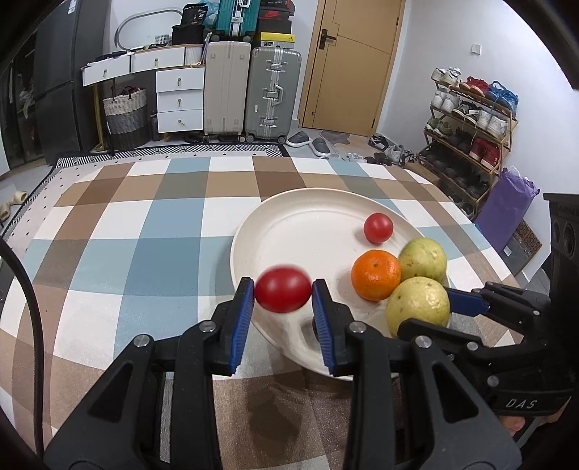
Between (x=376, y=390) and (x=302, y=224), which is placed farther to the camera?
(x=302, y=224)

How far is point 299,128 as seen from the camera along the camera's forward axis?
6.584 feet

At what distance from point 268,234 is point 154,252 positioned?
0.11m

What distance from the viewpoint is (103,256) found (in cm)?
15.8

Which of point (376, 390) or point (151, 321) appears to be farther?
point (151, 321)

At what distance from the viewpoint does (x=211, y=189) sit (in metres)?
0.26

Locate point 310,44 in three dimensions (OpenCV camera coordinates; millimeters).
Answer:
(240, -1641, 1487)

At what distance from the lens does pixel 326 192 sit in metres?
0.24

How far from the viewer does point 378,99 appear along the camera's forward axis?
77.71 inches

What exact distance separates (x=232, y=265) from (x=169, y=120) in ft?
5.23

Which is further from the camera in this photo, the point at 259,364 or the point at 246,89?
the point at 246,89

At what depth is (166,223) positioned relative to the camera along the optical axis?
0.672 feet

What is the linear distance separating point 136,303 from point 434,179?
63.76 inches

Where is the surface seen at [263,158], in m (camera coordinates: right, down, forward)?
(-0.032, -0.109, 0.340)

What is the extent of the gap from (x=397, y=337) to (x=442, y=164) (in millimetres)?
1628

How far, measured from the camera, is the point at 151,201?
22.7cm

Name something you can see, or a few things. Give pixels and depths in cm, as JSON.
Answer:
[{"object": "red tomato", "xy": [283, 293], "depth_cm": 10.8}, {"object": "plate", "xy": [289, 223], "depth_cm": 21.8}]

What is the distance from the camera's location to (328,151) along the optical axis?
1527 mm
